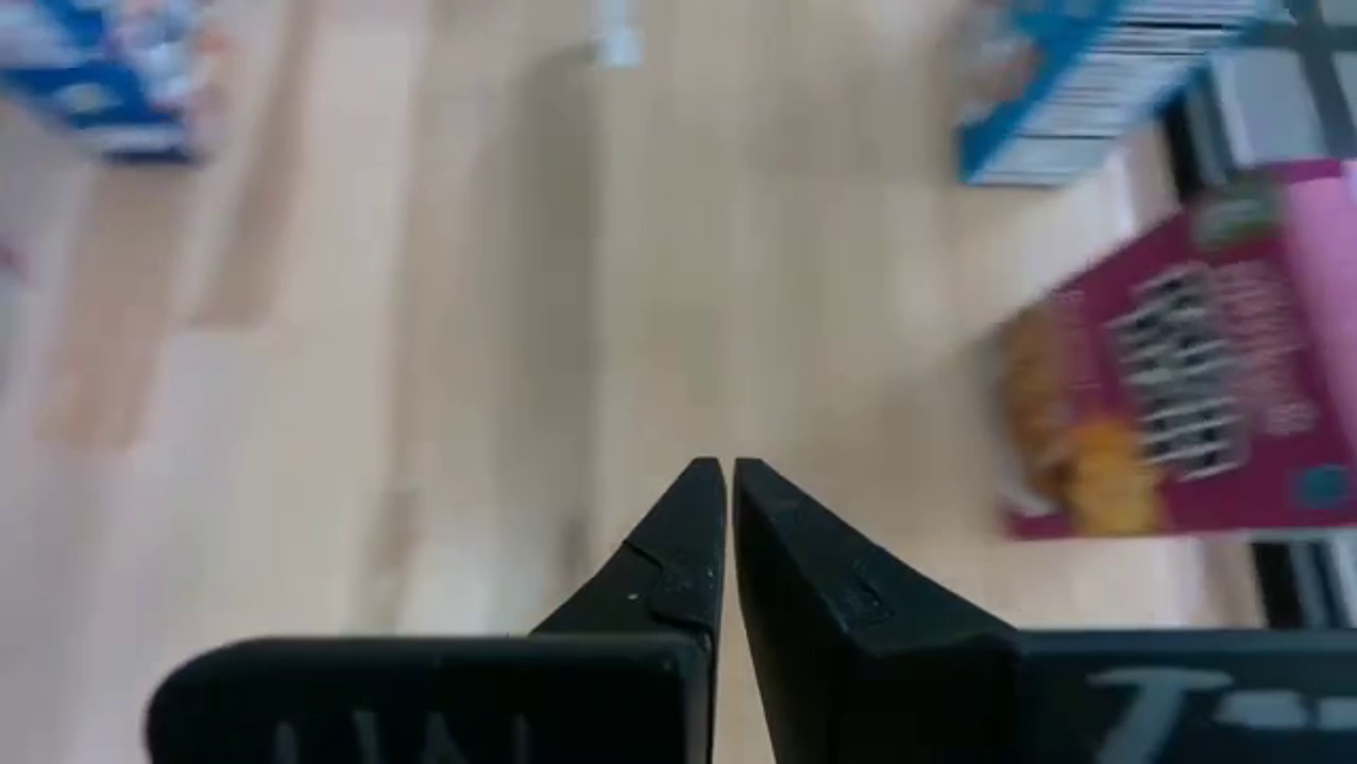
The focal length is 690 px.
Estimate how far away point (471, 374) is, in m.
0.286
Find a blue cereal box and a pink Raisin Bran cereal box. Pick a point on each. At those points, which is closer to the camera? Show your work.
Blue cereal box: at (1076, 64), depth ≈ 20.1 cm
Pink Raisin Bran cereal box: at (1175, 370), depth ≈ 16.0 cm
Depths: 16.0 < 20.1
Closer to the camera: pink Raisin Bran cereal box
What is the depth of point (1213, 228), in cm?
15.0
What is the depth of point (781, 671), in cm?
7.6
